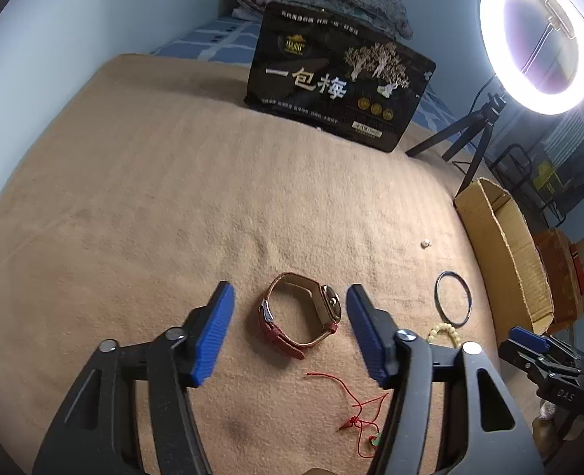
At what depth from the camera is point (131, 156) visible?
0.660 ft

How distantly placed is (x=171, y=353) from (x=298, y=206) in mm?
187

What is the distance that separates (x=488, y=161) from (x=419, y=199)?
199.9 cm

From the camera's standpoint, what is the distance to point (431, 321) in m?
0.210

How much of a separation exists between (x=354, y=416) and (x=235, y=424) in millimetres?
91

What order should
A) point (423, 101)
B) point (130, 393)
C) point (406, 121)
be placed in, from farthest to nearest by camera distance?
point (423, 101) > point (406, 121) > point (130, 393)

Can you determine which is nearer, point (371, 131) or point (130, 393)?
point (130, 393)

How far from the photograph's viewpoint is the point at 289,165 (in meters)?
0.256

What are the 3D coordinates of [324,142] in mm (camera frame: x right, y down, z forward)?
(43, -124, 297)

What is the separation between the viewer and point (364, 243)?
0.232 meters

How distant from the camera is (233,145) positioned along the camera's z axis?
0.247m

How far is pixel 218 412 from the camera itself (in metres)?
0.127

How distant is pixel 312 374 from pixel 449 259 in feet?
0.748

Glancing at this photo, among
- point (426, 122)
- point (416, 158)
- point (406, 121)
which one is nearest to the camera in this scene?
point (406, 121)

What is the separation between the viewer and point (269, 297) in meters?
0.181

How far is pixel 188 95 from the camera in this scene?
0.272 meters

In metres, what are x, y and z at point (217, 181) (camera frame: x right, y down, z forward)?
(-0.072, -0.053, 0.217)

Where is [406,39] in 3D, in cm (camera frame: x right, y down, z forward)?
(49.9, -83.7, 66.7)

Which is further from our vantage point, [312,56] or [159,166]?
[312,56]

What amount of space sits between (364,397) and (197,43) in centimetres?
74.5

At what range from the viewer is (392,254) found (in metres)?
0.237

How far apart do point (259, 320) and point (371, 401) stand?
0.388 feet

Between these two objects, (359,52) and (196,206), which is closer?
(196,206)
